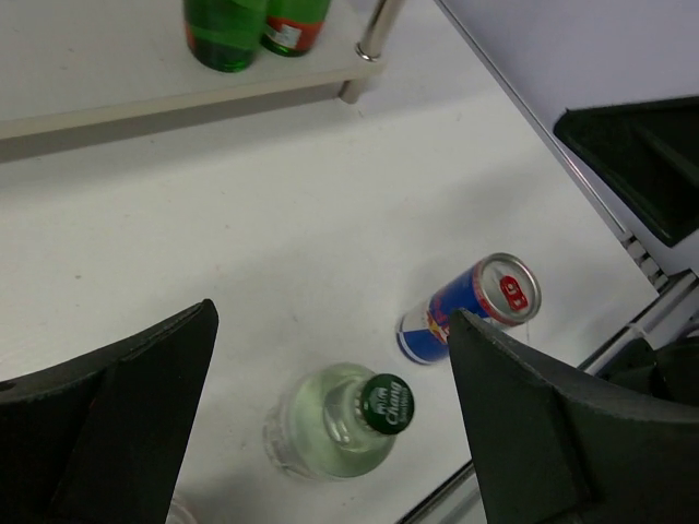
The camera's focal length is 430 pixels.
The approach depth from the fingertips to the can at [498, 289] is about 9.2 cm.
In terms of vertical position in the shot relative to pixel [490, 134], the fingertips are further down.
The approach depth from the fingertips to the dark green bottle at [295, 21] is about 32.4 cm.
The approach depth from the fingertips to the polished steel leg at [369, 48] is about 37.7 cm.
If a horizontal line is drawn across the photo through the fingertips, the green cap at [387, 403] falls below it.
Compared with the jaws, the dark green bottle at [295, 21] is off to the left.
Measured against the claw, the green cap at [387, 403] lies right.
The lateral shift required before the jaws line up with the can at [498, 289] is 10.7 cm to the right.
